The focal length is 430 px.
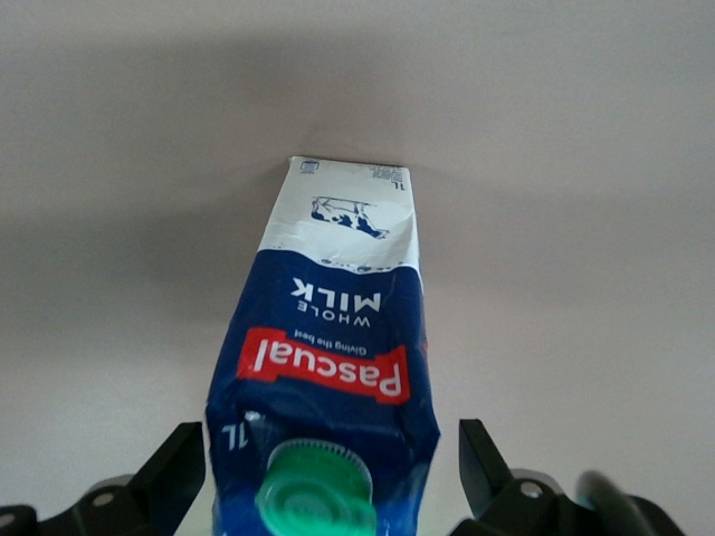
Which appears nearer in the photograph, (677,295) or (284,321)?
(284,321)

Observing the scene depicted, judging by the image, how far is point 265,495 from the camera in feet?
0.38

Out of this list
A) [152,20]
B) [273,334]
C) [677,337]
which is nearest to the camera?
[273,334]

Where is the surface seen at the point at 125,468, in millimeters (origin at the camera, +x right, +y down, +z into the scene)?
(-245, 208, 447)

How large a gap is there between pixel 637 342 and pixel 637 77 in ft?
0.70

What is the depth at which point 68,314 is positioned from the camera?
33.6 centimetres

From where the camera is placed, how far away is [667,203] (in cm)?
28.7

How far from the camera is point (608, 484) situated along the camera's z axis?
0.47m

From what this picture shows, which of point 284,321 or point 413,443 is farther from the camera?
point 284,321

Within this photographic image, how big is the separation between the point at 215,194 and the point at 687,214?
1.045ft

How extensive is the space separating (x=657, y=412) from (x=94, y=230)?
0.50 meters

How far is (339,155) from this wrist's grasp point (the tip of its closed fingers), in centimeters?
16.8

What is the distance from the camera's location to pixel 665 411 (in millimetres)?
404

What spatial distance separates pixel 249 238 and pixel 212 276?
4.5 centimetres

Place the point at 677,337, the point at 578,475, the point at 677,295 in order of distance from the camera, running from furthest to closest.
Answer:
the point at 578,475
the point at 677,337
the point at 677,295

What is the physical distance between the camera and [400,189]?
9.44 inches

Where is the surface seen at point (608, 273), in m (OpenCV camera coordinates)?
(0.183, 0.002, 0.317)

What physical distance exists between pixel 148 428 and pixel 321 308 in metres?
0.34

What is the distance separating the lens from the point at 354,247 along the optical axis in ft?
0.64

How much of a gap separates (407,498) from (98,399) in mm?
369

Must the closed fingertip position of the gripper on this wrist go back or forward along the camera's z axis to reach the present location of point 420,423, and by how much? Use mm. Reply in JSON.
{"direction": "back", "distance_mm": 38}

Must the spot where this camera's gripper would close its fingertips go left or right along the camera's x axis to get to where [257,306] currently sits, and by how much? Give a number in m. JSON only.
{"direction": "left", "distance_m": 0.026}

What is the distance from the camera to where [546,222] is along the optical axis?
294 millimetres

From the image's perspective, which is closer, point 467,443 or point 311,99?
point 467,443

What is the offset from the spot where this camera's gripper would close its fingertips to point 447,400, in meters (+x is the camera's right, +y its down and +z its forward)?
(0.090, 0.059, 0.228)

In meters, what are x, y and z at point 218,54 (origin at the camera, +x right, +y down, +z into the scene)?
(-0.078, -0.119, 0.237)

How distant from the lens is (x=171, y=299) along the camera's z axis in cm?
32.9
